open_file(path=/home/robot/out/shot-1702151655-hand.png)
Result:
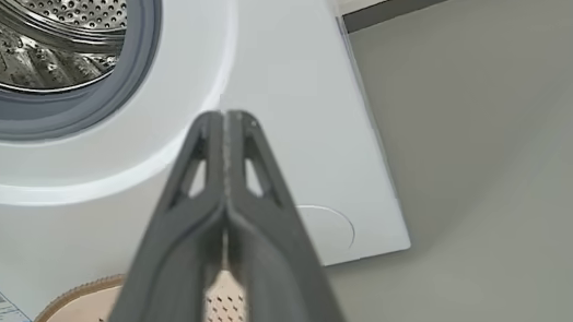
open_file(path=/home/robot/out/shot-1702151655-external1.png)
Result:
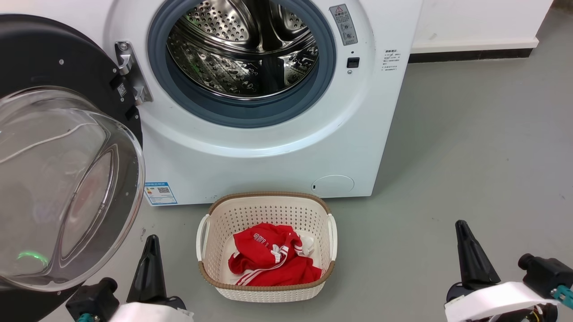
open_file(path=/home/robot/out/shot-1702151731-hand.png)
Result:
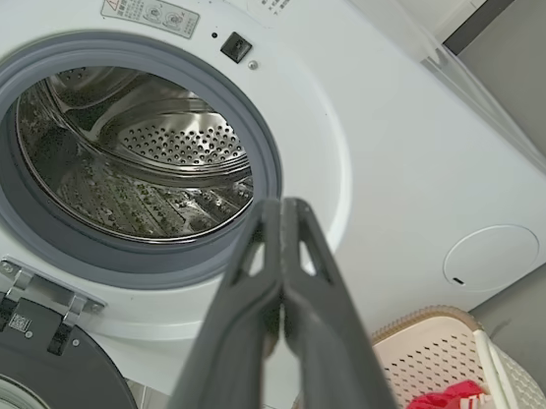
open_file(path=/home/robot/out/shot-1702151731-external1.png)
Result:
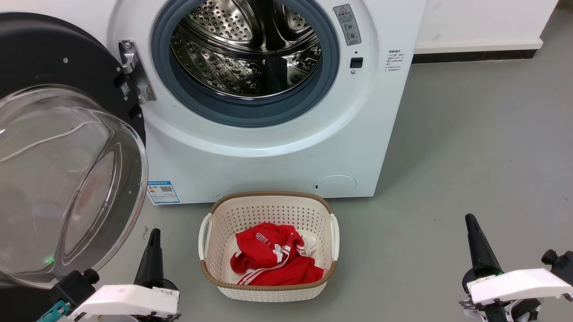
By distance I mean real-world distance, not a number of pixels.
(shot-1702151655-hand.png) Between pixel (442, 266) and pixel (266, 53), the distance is 361 millimeters.
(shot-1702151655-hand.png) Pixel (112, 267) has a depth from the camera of 684 millimeters.
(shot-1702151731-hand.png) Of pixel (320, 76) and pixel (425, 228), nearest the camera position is pixel (320, 76).
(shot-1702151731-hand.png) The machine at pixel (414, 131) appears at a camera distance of 478 millimeters.
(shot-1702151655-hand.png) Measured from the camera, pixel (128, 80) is 522 millimeters away.
